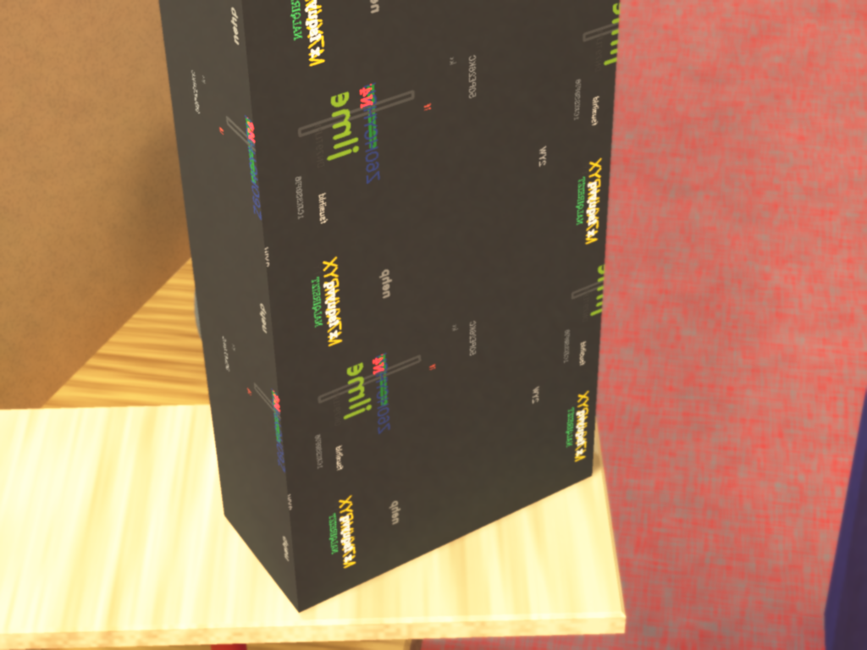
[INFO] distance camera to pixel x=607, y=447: 5.9 ft
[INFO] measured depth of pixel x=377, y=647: 2.1 ft
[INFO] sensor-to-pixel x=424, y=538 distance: 1.4 ft
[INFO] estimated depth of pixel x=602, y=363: 6.3 ft
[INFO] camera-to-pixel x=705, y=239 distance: 6.9 ft
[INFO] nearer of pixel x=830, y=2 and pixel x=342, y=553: pixel x=342, y=553
